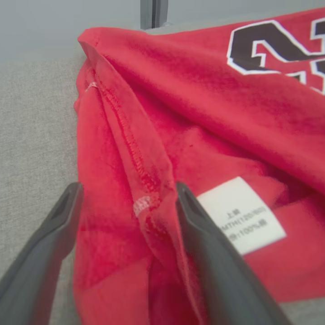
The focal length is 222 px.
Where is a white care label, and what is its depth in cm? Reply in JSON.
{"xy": [241, 214], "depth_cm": 8.8}
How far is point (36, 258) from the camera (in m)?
0.07
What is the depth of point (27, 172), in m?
0.14
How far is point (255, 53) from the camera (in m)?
0.16
